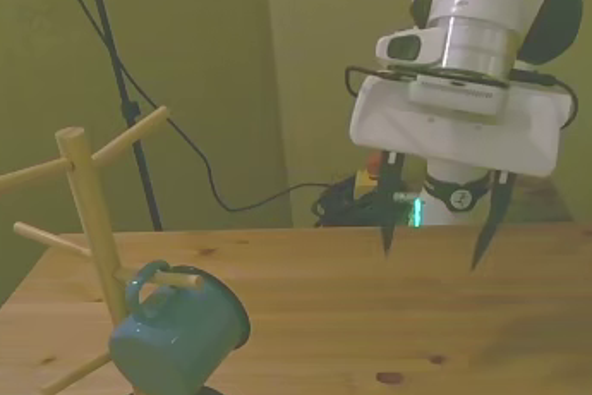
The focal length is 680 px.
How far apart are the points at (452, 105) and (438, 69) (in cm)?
3.6
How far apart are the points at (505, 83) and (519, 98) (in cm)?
1.9
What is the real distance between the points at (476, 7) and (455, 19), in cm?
2.0
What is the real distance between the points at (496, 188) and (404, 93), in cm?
12.7
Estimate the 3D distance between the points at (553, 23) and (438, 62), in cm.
16.1
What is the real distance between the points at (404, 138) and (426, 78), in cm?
5.9
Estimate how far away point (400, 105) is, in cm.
65.5
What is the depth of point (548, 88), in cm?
63.9
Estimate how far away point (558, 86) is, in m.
0.635
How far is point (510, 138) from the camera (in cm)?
63.5
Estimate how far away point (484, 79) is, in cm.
62.7
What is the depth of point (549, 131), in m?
0.627
